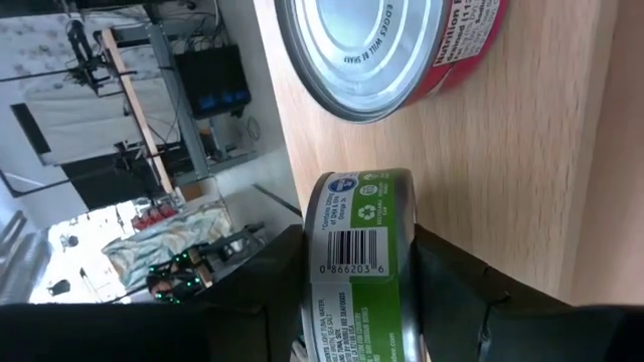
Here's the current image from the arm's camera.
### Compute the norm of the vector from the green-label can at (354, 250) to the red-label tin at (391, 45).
about 0.06 metres

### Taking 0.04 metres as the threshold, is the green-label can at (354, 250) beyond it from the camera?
yes

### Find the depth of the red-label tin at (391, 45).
about 0.09 metres

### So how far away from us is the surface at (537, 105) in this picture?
about 0.09 metres

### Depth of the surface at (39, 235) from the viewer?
about 3.75 metres

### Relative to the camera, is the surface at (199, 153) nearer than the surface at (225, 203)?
yes

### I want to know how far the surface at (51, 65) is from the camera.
about 3.11 metres

